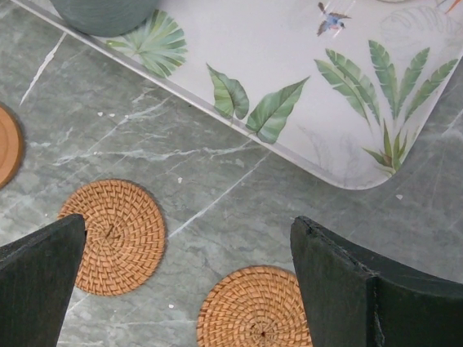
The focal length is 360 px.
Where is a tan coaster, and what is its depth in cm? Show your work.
Position in the image: (116, 206)
Opposite edges: (101, 181), (129, 291)
Span in the image = √((129 − 101)² + (291 − 181)²) = 114 px
Physical span ≈ 9.8 cm
Depth = focal length × physical span / span in the image = 360 × 9.8 / 114 = 30.9 cm
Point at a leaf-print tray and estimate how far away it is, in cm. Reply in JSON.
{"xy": [315, 64], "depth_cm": 31.1}
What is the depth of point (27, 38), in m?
0.325
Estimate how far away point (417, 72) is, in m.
0.310
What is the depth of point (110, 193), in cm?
30.9
